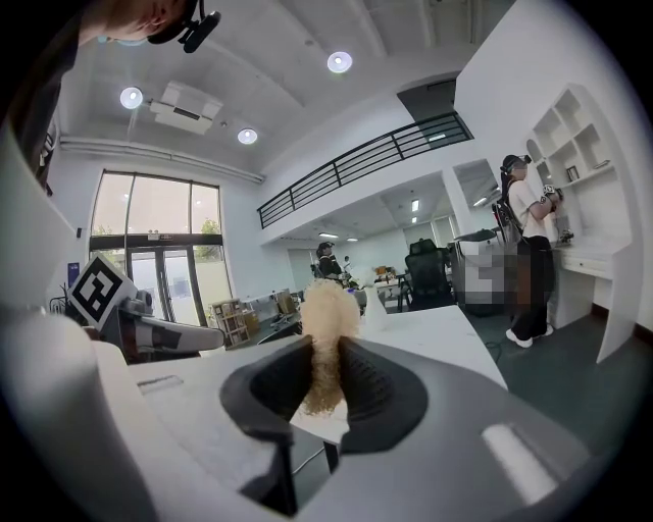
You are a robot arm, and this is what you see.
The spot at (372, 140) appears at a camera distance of 2.91 metres.
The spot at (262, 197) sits 4.91 metres from the camera.
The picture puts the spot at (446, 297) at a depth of 1.54 metres.
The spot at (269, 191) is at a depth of 4.71 metres.
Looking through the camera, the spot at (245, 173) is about 4.41 metres away.
